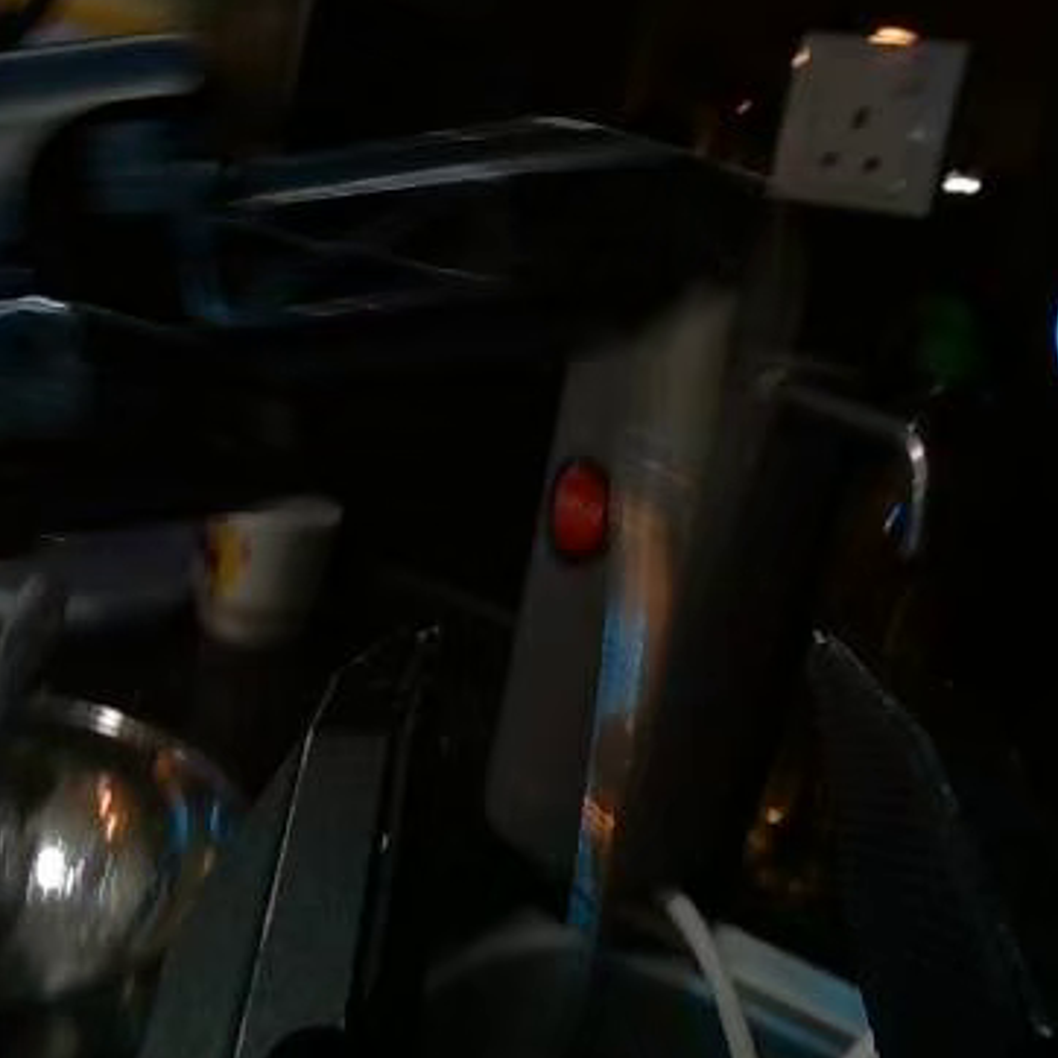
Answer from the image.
(1) Left or right: which direction should I push the wall socket to widen its gap from the photo's centre line?
Solution: Right
(2) If a hook dragged the wall socket horizontally until it lined up with the picture's centre, would it move right or left?
Solution: Left
